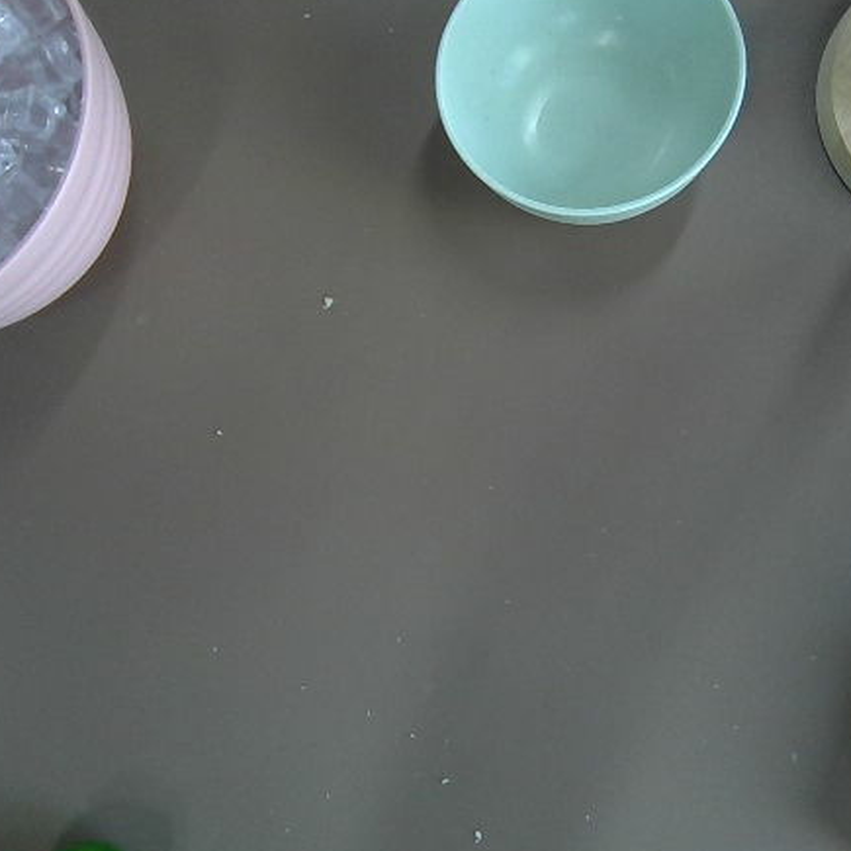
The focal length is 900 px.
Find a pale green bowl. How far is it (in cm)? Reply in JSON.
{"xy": [589, 63], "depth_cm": 44.1}
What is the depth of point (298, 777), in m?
0.410
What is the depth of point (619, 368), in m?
0.426
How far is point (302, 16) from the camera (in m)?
0.475
